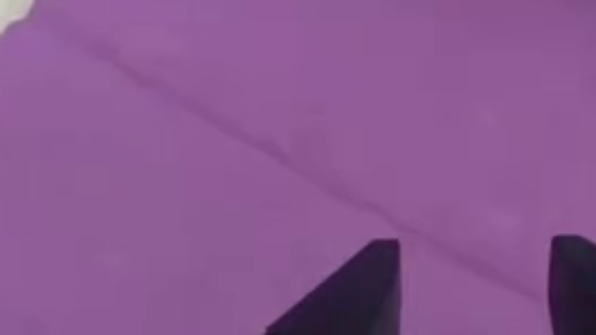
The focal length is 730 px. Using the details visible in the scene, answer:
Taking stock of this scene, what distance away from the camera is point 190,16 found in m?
0.197

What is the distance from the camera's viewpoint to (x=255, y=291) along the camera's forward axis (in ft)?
0.600

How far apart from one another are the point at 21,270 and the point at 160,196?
0.036 meters

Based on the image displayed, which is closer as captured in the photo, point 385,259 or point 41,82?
point 385,259

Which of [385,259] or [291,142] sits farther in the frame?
[291,142]

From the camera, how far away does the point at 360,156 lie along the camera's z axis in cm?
19.0

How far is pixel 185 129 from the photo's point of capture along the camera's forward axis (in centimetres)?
19.1

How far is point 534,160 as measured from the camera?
0.623 ft

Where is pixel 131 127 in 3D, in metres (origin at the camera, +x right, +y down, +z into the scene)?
(-0.041, -0.010, 0.191)

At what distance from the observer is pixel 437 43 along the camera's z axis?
19.7cm

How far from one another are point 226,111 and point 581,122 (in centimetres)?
9.6

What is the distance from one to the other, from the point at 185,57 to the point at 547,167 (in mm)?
101

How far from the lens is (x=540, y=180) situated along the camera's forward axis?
189 millimetres

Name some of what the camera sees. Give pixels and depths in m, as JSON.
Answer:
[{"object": "creased napkin", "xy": [534, 25], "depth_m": 0.198}]

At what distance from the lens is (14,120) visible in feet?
0.628

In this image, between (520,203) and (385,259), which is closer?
(385,259)

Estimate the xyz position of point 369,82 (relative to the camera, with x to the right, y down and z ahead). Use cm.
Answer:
(2.0, -2.3, 19.4)

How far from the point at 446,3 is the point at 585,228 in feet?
0.239
